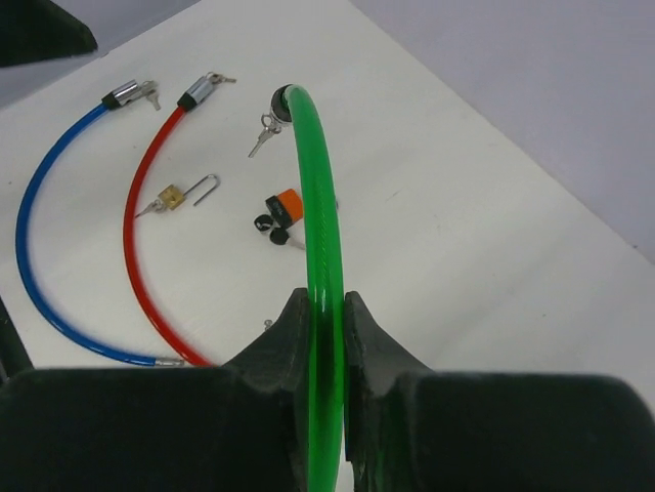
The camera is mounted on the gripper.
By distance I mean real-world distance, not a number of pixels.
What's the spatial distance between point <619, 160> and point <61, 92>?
817 mm
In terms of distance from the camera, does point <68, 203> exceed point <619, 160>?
yep
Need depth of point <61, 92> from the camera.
652 mm
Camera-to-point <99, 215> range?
568 mm
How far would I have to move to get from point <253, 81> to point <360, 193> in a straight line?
266 mm
